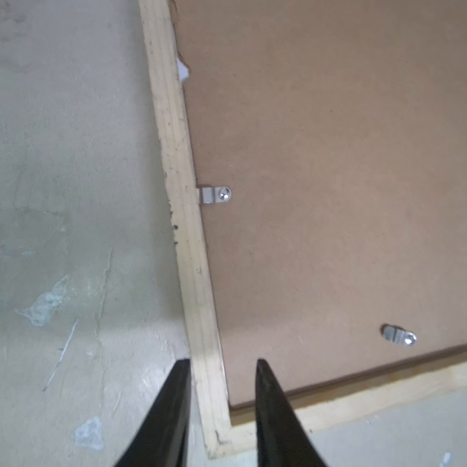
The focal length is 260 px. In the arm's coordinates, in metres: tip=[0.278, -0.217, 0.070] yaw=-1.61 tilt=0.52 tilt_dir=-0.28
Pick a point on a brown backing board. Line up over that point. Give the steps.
Brown backing board: pixel (388, 161)
Where the gripper would land: (209, 334)
Gap right in the image ≈ 0.113 m
Gap up in the image ≈ 0.090 m
Image right, in the arm's axes = (cos(yaw), sin(yaw)) = (cos(-1.61), sin(-1.61)) = (-0.039, -0.999)
Image up, in the arm's axes = (-sin(yaw), cos(yaw)) = (0.999, -0.039)
Move = gap right × image right + gap up × image up = 0.113 × (-0.039, -0.999) + 0.090 × (0.999, -0.039) = (0.086, -0.116) m
Target = tip + move = (0.278, -0.217) + (0.086, -0.116) = (0.364, -0.333) m
Distance to move = √(0.086² + (-0.116)²) = 0.144 m
Lined up already (within 0.02 m)? 0.144 ≥ 0.02, so no
